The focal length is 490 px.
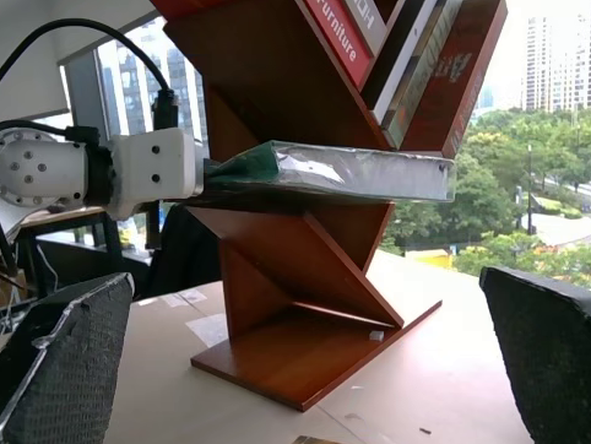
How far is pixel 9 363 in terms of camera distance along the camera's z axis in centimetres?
6.1

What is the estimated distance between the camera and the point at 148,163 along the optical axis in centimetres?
32.3

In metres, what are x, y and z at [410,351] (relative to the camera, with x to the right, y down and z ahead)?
(0.114, 0.130, 0.491)

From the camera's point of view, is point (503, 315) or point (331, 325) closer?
point (503, 315)

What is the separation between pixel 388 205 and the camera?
51.2cm

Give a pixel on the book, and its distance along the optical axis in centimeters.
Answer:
[351,169], 32.7 centimeters

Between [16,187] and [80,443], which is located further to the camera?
[16,187]

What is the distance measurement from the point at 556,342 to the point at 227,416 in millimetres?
373

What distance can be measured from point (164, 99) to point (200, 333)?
321 millimetres

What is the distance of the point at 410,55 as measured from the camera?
1.428 ft

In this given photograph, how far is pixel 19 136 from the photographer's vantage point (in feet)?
1.01

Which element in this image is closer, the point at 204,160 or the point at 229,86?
the point at 204,160

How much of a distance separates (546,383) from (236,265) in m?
0.45

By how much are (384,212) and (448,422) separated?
22.2 cm

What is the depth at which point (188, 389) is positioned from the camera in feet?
1.48

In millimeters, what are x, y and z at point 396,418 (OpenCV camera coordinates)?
(79, 155, 381)

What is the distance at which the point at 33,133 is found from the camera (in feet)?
1.04

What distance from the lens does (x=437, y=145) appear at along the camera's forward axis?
411 millimetres
